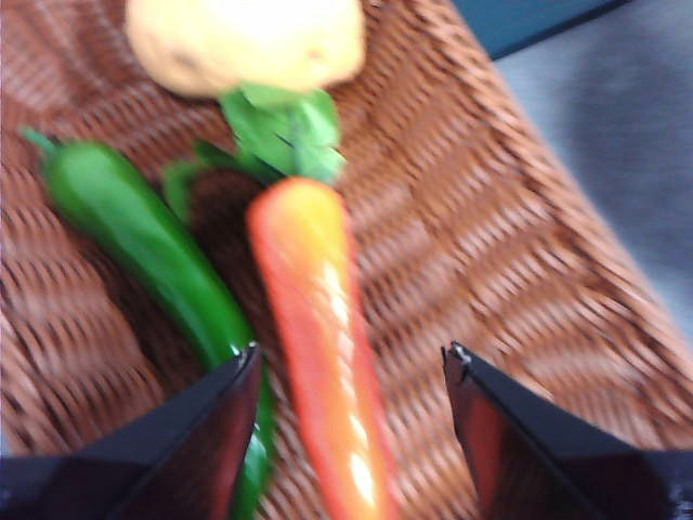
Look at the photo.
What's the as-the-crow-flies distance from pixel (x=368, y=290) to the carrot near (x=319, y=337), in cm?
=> 4.7
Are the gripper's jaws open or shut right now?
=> The jaws are open.
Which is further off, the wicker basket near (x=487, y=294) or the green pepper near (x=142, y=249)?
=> wicker basket
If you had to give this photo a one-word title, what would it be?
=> Vegetables
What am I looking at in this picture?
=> A gripper is held over a brown wicker basket containing an orange carrot with green leaves, a long green pepper and a pale yellowish lumpy item.
